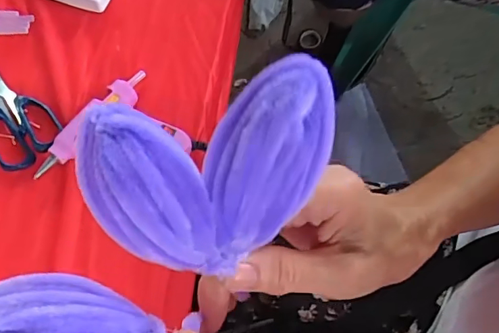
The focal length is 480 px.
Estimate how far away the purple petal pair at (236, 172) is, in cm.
16.3
